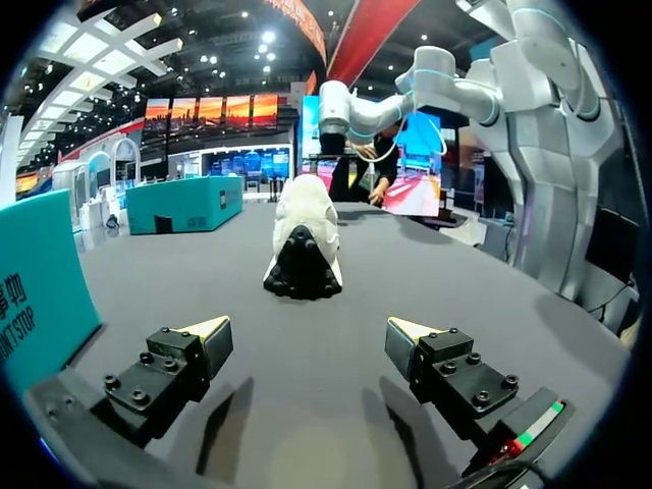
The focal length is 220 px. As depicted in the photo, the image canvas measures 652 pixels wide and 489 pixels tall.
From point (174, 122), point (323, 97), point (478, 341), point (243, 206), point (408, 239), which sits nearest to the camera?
point (478, 341)

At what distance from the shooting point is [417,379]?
0.066m

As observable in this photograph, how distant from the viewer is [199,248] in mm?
385

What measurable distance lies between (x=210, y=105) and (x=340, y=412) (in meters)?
6.555

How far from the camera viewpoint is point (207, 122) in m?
4.601

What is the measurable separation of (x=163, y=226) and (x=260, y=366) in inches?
20.86

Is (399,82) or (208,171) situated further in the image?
(208,171)

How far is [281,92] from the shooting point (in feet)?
16.065

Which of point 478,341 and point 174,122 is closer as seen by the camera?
point 478,341

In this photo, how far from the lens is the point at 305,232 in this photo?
0.679 ft

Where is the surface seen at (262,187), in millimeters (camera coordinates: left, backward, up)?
(1539, -5566, 1517)

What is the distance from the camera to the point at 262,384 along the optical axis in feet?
0.383

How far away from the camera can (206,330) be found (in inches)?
3.17

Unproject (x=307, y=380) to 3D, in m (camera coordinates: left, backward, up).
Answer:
(0.008, -0.123, -0.091)

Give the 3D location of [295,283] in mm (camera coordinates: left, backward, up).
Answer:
(25, -224, -42)

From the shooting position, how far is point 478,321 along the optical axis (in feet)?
0.548

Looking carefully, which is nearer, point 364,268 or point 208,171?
point 364,268

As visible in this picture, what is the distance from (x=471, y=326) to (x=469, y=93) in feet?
2.094

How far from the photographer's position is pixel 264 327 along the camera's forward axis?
0.579 ft

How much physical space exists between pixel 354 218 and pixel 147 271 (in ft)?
1.970

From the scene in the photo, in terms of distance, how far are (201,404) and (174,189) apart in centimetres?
52.6

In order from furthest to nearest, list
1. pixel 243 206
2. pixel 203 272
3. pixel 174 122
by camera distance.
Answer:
1. pixel 174 122
2. pixel 243 206
3. pixel 203 272

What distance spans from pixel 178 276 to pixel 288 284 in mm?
171
